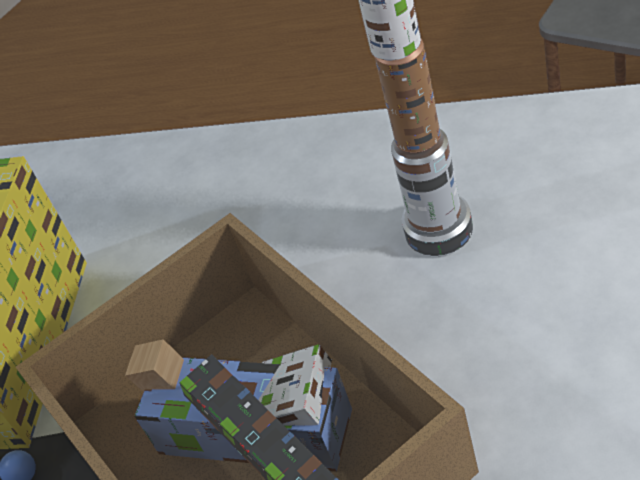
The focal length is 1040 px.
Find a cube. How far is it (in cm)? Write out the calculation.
Pixel: (154, 366)
Edges: (131, 358), (179, 374)
Apparent size = √((179 - 131)² + (374 - 358)²) = 51 px
Physical size ≈ 5.4 cm
Depth = focal length · physical size / apparent size = 1040 · 5.4 / 51 = 110.1 cm
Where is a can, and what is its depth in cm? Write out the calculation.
Pixel: (410, 101)
Edges: (386, 103), (432, 92)
Apparent size = √((432 - 386)² + (103 - 92)²) = 47 px
Physical size ≈ 5.1 cm
Depth = focal length · physical size / apparent size = 1040 · 5.1 / 47 = 112.9 cm
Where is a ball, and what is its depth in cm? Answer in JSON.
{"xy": [17, 466], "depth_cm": 115.8}
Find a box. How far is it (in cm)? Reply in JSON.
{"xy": [297, 386], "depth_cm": 106.7}
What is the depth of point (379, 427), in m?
1.125
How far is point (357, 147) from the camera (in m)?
1.442
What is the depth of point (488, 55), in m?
2.911
